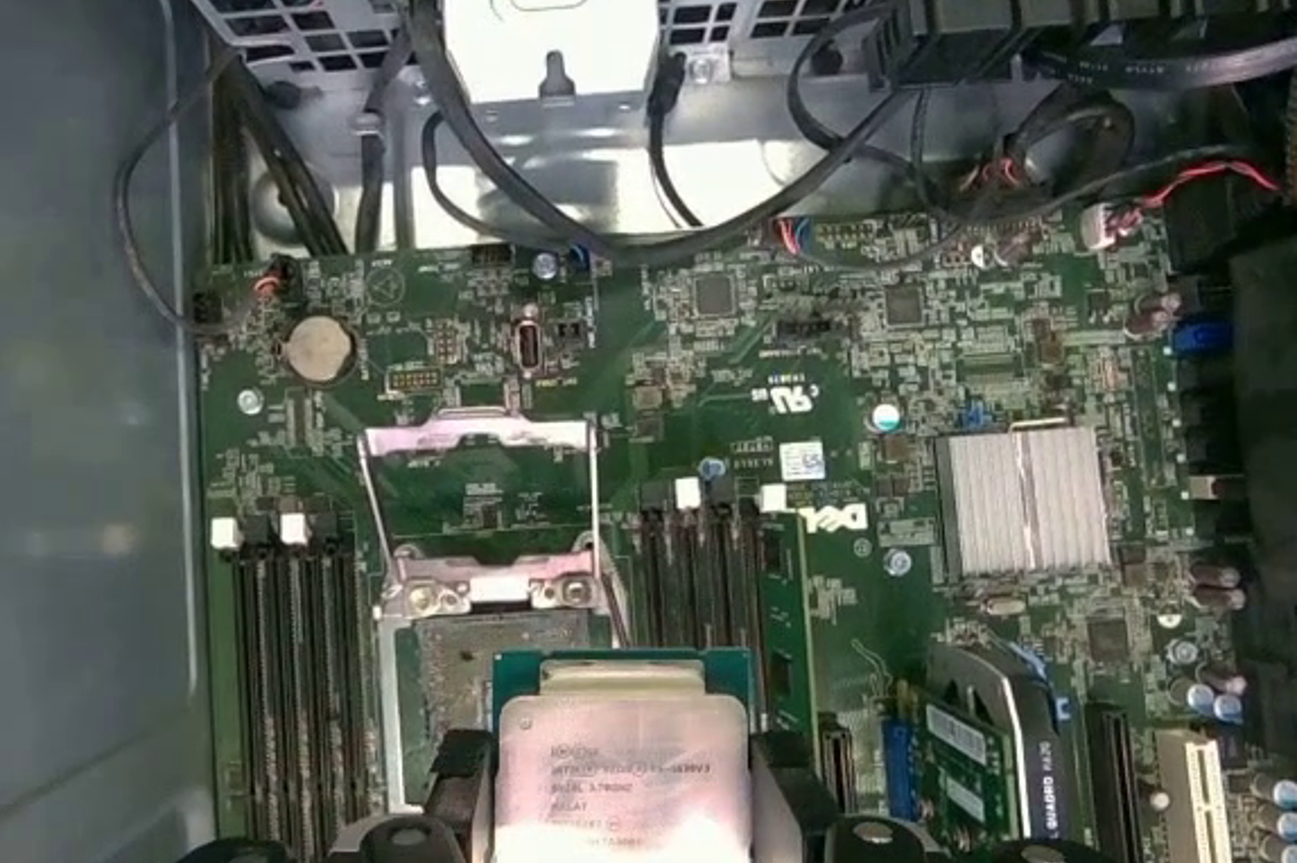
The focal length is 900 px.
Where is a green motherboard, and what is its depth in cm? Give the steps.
Pixel: (721, 430)
Opposite edges: (209, 573), (1191, 531)
Size in pixels = √((1191 − 209)² + (573 − 531)²) = 983 px
Actual size ≈ 29.9 cm
Depth = focal length × actual size / size in pixels = 900 × 29.9 / 983 = 27.4 cm
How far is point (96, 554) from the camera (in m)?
0.22
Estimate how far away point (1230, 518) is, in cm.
26.3
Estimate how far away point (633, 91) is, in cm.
20.1
